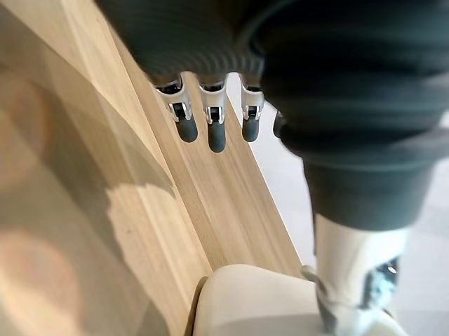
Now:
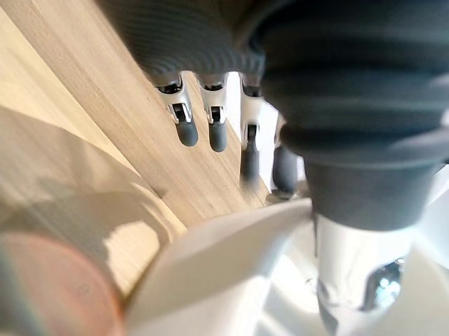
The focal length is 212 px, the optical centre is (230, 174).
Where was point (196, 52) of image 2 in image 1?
on the gripper
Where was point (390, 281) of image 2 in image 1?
on the gripper
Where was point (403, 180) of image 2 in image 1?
on the gripper
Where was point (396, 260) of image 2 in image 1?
on the gripper
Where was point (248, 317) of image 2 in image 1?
out of view
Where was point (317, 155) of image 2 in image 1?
on the gripper
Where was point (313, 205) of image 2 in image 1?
on the gripper
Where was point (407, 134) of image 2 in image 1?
on the gripper
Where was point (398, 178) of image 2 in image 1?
on the gripper
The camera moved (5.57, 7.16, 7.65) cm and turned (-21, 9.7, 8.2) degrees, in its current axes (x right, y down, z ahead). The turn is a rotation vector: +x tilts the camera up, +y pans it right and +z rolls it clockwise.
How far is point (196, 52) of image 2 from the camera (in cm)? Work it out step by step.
In image 1: it moves with the camera, so can't triangulate
Depth ~ 5.5 cm
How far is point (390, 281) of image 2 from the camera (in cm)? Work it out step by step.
In image 1: it moves with the camera, so can't triangulate
Depth ~ 6.3 cm
